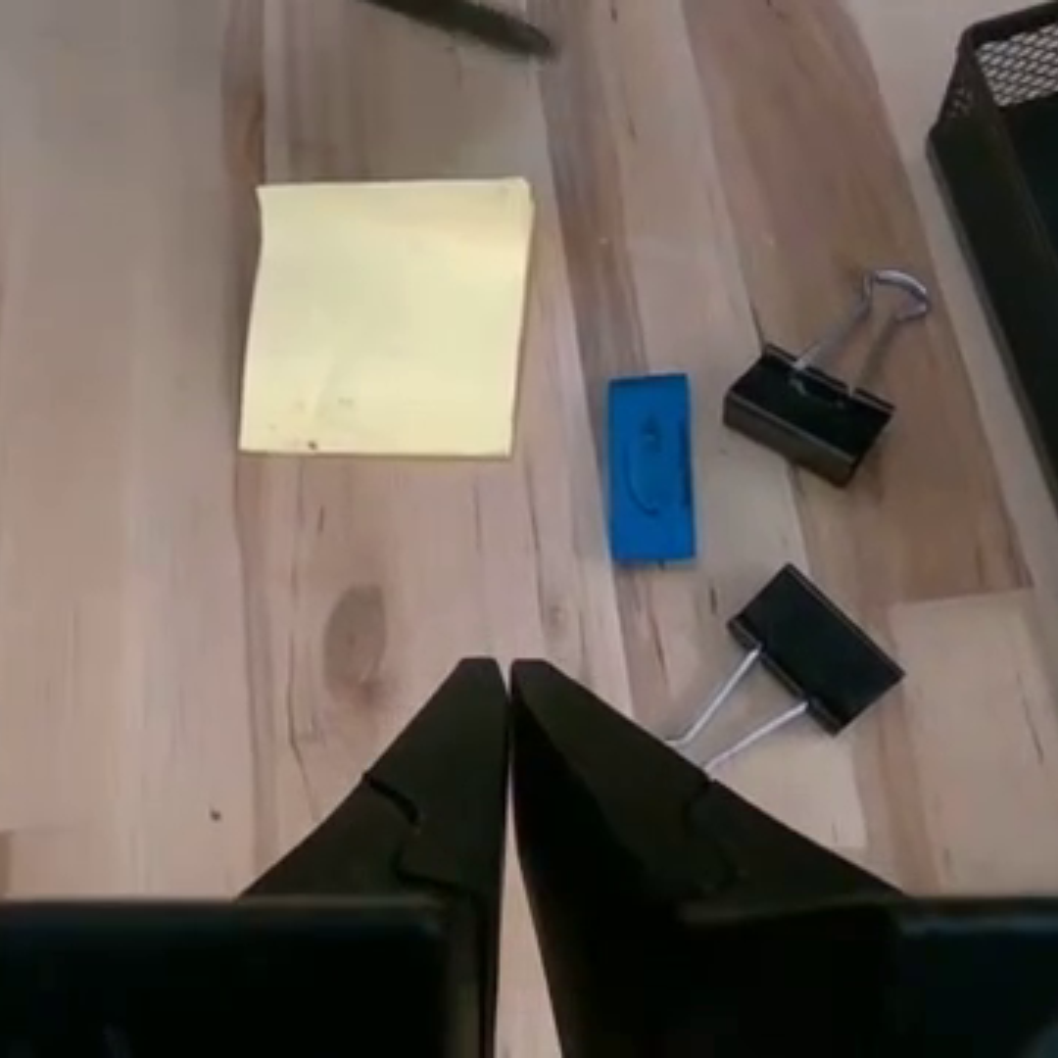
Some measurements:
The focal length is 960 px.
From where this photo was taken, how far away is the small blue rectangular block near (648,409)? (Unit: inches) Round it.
roughly 9in

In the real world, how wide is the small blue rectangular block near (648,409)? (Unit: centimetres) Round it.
roughly 2cm

